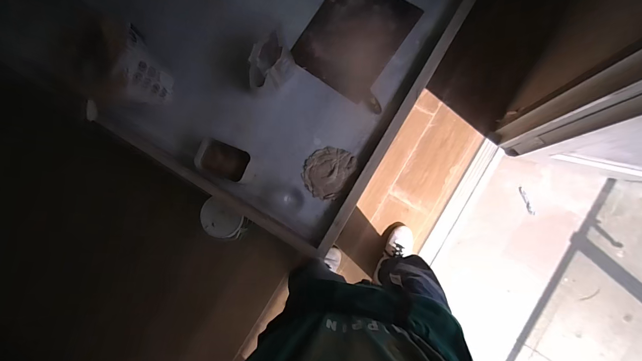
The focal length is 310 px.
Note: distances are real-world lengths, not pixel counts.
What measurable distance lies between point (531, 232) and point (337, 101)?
40.81 inches

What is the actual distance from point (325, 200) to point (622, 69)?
820 millimetres

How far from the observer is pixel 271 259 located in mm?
1376

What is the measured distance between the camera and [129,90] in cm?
104.0

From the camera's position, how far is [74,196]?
123.6 cm

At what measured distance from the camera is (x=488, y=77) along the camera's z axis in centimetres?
140.5

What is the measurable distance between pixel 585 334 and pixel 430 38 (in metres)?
1.352

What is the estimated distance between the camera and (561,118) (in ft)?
3.085

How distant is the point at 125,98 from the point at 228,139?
35.7 cm

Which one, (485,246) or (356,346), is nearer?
(356,346)

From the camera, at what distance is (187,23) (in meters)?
1.149

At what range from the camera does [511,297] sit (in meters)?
1.357

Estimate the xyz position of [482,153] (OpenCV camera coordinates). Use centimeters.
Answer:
(70.0, -11.9, 135.8)

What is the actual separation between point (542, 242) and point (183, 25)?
1.698 meters

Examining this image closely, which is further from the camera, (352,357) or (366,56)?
(366,56)

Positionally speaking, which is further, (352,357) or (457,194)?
(457,194)

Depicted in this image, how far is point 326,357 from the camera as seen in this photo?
1.067 ft

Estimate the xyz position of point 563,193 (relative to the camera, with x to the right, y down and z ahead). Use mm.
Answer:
(1048, 56, 1357)

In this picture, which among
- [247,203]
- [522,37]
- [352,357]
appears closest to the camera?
[352,357]

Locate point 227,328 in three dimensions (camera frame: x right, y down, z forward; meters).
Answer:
(-0.391, 0.621, 1.314)

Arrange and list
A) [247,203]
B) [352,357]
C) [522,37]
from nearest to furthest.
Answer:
[352,357], [247,203], [522,37]

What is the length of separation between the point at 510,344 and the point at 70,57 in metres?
1.984

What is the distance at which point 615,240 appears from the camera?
1.312m
